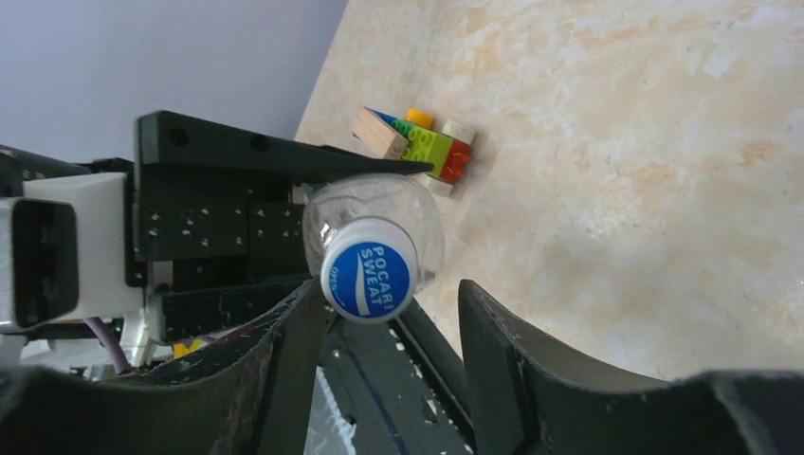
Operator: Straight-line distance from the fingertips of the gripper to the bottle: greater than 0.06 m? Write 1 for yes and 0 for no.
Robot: 0
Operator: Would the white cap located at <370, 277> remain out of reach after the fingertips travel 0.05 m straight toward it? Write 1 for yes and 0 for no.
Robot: 0
